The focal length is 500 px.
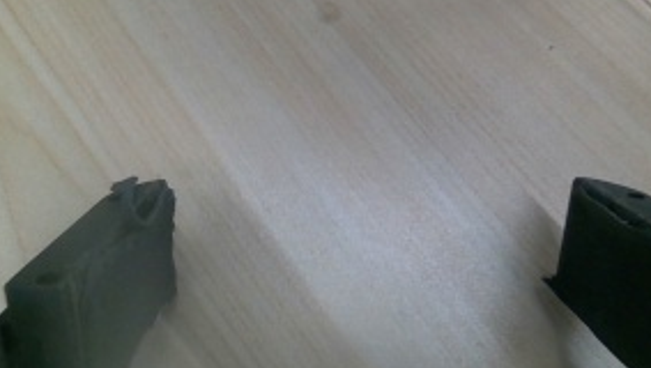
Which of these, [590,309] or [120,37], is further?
[120,37]

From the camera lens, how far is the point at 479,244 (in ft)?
0.343

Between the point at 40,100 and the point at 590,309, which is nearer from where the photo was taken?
the point at 590,309

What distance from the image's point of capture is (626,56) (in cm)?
11.9

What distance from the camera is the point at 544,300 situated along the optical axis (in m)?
0.101

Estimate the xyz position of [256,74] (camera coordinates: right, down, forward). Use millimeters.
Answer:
(-16, -26, 118)

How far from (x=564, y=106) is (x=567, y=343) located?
0.052m

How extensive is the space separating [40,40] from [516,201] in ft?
0.392

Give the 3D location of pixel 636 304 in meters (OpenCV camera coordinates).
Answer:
(0.045, 0.017, 0.072)

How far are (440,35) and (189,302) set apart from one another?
84mm

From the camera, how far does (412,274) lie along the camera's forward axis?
10.3 cm

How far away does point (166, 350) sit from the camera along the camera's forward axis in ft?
0.321

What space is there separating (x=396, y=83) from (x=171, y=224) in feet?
0.200

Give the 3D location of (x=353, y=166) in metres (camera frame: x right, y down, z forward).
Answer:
(0.006, -0.004, 0.110)

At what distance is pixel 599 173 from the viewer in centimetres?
10.9

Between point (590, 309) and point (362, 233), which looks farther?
point (362, 233)

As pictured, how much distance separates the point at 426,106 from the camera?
0.115 meters

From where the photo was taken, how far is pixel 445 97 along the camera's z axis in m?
0.116

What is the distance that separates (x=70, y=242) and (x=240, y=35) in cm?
7.3

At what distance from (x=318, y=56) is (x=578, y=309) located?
0.078m

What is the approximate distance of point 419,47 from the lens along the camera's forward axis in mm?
120
